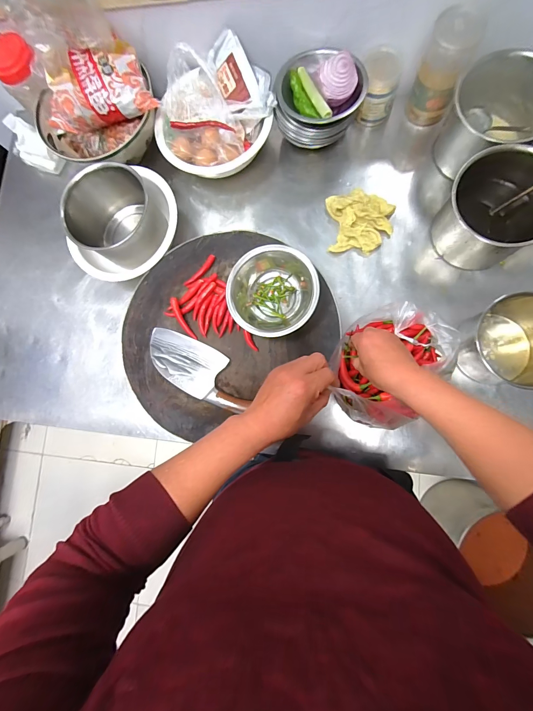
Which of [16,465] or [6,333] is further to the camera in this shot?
[16,465]

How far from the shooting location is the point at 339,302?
63.3 cm

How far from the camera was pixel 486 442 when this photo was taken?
12.46 inches

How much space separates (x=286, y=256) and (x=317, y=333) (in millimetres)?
146

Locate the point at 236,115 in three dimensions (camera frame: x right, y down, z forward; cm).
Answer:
(-6.2, -48.7, 61.6)

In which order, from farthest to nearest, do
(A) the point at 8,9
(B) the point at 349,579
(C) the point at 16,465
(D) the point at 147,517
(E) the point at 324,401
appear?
(C) the point at 16,465 → (A) the point at 8,9 → (E) the point at 324,401 → (D) the point at 147,517 → (B) the point at 349,579

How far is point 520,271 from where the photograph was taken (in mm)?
588

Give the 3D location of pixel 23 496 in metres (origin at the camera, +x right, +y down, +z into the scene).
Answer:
(-1.144, 0.663, 1.429)

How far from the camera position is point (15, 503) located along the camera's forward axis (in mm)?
1430

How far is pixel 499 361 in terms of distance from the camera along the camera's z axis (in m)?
0.580

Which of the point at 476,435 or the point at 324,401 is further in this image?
the point at 324,401

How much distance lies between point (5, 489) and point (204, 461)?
1.638 m

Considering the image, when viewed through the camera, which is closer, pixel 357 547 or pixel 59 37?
pixel 357 547

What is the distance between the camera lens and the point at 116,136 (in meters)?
0.633

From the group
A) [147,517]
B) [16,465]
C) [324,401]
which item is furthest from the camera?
[16,465]

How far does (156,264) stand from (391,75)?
2.021 feet

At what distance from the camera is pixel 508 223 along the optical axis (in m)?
0.628

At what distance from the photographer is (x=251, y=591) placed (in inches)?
8.76

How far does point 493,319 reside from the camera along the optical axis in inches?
23.30

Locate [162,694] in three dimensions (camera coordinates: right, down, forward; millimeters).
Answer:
(-56, 183, 164)

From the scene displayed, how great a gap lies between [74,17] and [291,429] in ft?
2.708

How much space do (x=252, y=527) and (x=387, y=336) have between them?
29.3cm

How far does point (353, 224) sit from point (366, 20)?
37.2 cm
